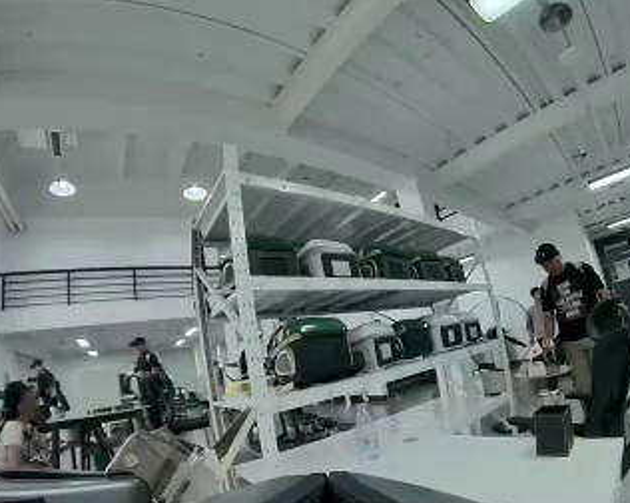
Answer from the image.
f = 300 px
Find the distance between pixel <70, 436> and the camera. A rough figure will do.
1.6 m
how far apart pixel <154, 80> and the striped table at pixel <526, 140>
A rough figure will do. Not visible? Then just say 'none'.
none
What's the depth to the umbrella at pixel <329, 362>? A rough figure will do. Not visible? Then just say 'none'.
none
